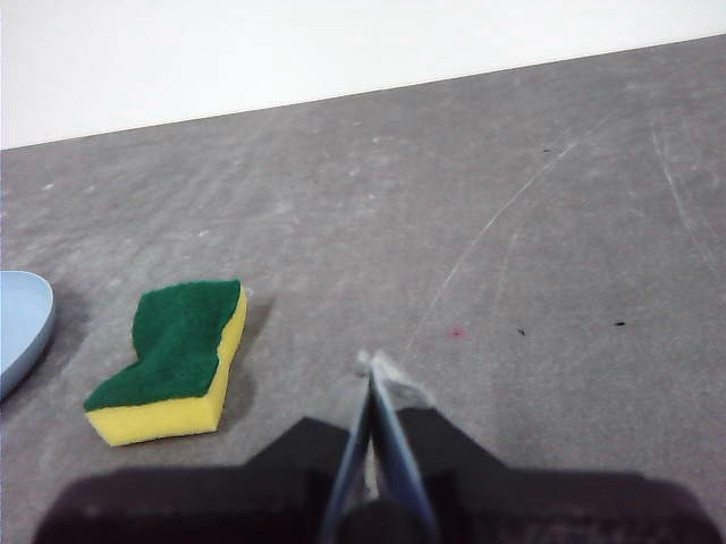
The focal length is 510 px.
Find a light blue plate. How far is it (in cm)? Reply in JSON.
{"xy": [28, 306], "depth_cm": 39.1}
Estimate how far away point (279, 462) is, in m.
0.080
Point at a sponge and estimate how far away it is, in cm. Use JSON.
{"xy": [170, 393], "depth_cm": 25.2}
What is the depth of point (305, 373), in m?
0.300
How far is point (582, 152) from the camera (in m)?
0.468
